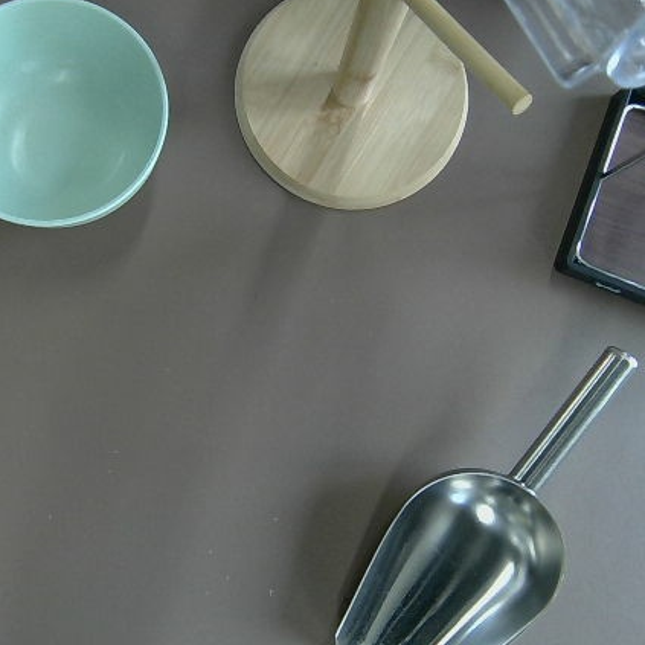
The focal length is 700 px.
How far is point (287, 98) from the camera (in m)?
0.448
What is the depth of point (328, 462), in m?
0.434
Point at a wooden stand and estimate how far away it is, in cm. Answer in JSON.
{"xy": [354, 99], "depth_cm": 43.7}
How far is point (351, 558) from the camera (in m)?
0.428
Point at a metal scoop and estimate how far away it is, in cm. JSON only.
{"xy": [462, 572], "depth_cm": 40.7}
